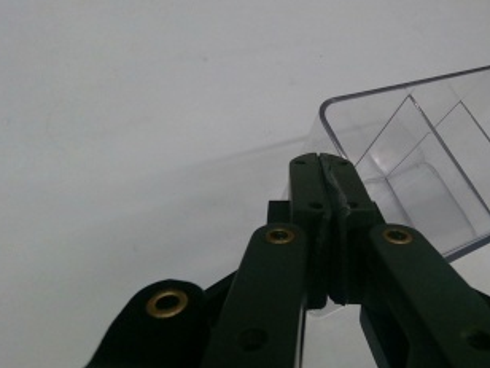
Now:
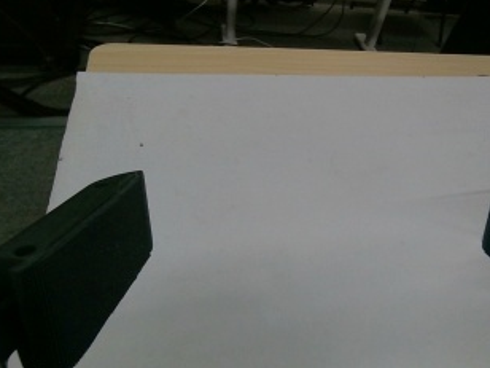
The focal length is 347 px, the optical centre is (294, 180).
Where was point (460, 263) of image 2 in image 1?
[227, 269]
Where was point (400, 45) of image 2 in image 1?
out of view
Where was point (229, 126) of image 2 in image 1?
out of view
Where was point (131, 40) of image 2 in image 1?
out of view
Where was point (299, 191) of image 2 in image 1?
out of view
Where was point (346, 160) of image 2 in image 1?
[77, 115]
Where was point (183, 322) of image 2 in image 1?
out of view
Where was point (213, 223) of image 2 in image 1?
out of view
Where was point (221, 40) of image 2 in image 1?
out of view
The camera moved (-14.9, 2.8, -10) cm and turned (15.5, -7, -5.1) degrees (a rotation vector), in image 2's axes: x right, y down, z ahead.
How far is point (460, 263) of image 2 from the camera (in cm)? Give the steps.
Match in image 1: (227, 269)
Lens distortion: small
With the camera's turn undone = (227, 269) rotated by (-15.5, 7, 5.1) degrees = (253, 371)
Shift in x = 253 - 460 = -207 px
Pixels from centre = 253 - 294 = -41 px
Depth = (focal length × move right - pixels from centre × move ahead) / shift = (347 × (-14.9) - (-41) × (-10)) / (-207) = (-5170.3 - 410) / (-207) = -5580.3 / (-207) = 27.0 cm
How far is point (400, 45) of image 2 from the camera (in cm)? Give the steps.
Match in image 1: out of view, so can't triangulate
Depth by eye ≈ 186.7 cm
